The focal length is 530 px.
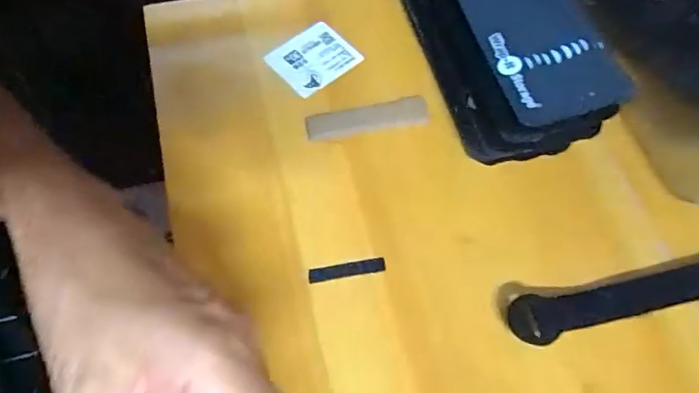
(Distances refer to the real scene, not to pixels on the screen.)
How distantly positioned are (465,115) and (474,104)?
0.036ft

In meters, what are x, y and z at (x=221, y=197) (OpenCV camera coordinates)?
(-0.083, 0.001, 0.339)

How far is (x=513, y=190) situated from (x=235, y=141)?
0.620 ft

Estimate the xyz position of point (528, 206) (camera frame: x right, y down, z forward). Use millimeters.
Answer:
(116, 6, 359)

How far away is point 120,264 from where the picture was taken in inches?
7.02

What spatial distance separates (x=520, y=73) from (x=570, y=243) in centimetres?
11.3

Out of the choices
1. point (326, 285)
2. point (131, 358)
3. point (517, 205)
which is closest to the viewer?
point (131, 358)

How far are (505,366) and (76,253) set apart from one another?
0.792ft

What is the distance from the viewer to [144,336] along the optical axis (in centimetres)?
16.9

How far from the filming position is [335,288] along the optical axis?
0.323m

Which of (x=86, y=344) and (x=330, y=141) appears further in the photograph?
(x=330, y=141)

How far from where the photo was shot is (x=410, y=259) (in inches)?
13.24

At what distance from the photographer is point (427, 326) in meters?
0.321

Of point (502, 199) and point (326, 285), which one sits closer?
point (326, 285)

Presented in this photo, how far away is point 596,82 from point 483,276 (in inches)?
5.11

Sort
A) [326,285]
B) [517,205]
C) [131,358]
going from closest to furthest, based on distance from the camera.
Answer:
[131,358], [326,285], [517,205]

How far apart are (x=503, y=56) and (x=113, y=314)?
0.270 meters

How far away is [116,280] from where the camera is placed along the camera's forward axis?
0.574ft

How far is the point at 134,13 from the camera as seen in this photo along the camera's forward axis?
0.524m

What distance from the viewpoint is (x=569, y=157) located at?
1.222 ft

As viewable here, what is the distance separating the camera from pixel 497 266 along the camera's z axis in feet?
1.119

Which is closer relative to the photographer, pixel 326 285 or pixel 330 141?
pixel 326 285

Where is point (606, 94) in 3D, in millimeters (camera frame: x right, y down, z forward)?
(145, -58, 315)
